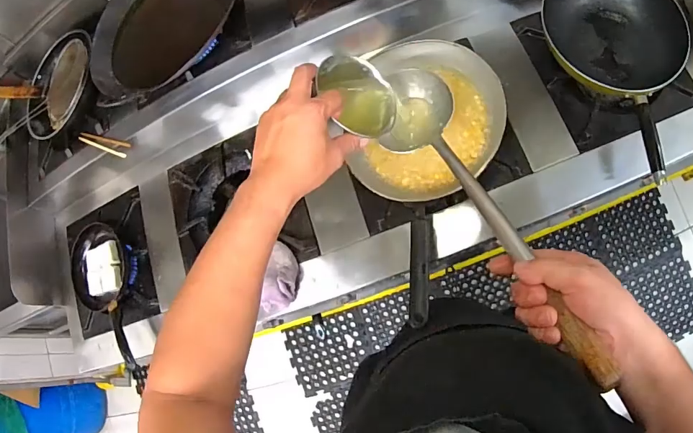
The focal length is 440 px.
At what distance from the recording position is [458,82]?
739 mm

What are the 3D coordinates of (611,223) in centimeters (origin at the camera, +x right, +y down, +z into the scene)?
(93.5, 3.4, 137.5)

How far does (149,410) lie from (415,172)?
21.35 inches

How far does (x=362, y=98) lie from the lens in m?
0.596

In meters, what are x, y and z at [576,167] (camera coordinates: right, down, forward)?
(0.426, -0.089, 0.742)

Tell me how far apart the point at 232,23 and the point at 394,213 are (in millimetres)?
515

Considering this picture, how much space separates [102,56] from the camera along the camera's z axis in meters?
0.853

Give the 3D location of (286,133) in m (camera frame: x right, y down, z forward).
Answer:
(-0.063, -0.085, 0.453)

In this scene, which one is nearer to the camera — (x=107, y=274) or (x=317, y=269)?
(x=317, y=269)

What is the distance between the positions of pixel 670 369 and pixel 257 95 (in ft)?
3.084

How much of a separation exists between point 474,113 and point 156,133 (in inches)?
27.77

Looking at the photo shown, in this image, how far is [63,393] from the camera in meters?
1.607

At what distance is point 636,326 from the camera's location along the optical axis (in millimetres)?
324

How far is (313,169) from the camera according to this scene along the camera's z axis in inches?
18.37

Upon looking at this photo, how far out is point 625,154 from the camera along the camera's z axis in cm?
70.3

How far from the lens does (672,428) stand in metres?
0.299

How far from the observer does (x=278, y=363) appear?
1.639 metres

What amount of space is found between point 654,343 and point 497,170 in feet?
1.506

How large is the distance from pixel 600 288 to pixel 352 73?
1.359ft
